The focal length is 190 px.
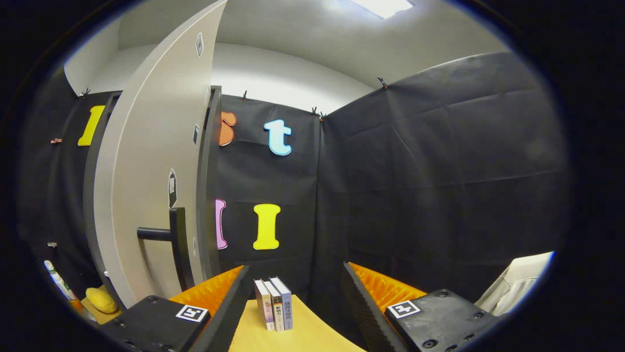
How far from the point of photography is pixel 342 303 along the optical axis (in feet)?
2.654

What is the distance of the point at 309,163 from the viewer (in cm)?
115.8

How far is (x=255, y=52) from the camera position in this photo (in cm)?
133.0

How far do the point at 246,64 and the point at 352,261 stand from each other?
1754mm

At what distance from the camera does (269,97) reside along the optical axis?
1174mm

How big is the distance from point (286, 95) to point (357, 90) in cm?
97.9

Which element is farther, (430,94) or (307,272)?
(307,272)

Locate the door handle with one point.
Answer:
[169,236]

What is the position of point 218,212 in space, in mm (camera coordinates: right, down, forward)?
(-472, 203, 824)

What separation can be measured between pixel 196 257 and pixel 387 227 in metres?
0.684

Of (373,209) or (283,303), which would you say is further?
(373,209)

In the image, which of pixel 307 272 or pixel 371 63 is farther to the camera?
pixel 371 63

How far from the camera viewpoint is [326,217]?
1052 millimetres

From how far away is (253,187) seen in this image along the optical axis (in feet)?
3.117

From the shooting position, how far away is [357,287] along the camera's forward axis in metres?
0.099

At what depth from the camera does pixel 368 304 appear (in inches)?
2.97

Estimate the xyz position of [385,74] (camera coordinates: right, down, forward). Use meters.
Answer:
(0.896, -1.364, 1.778)

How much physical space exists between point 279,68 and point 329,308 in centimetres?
209.6
